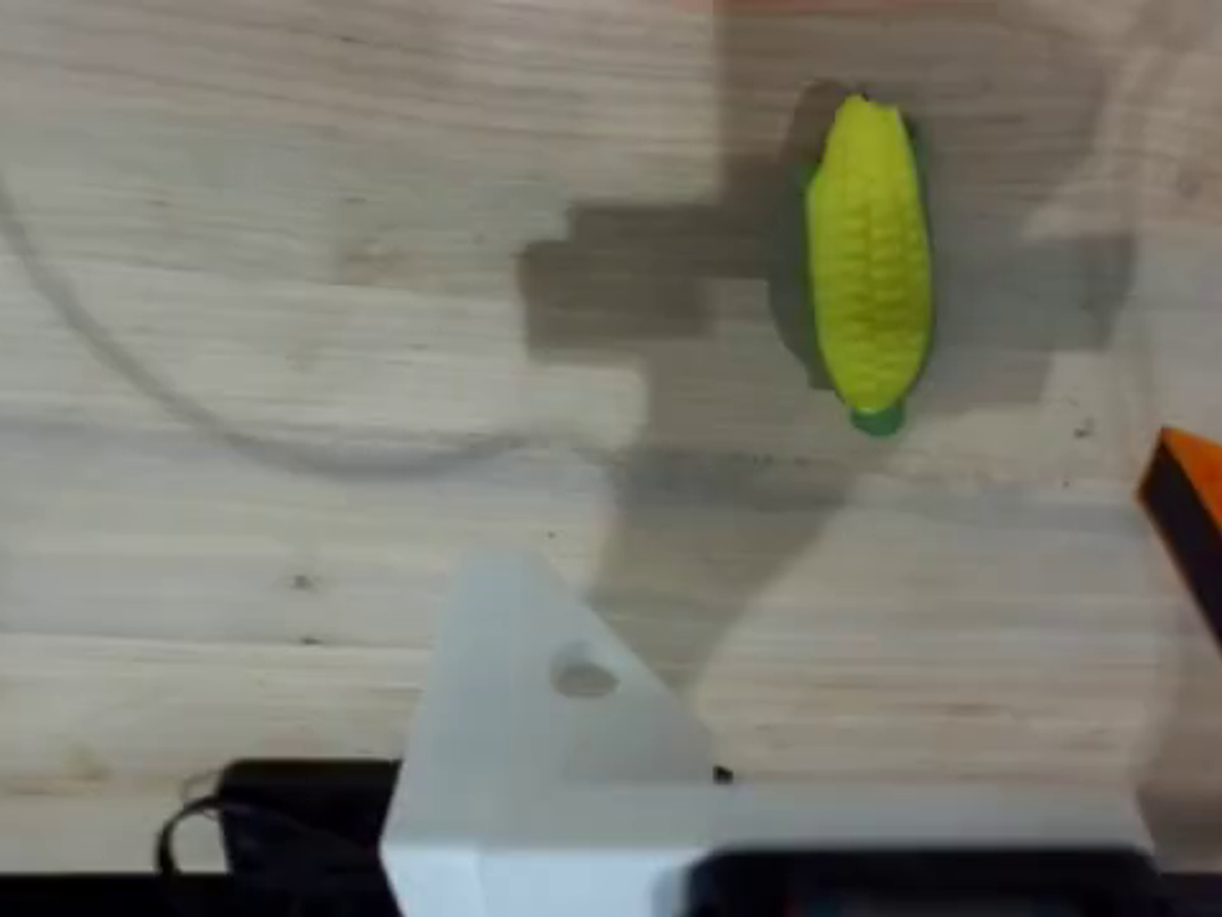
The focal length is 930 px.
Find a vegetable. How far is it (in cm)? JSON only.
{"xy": [869, 250], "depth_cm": 23.8}
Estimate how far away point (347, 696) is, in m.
0.322
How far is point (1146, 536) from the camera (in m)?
0.326
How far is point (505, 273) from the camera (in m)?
0.264
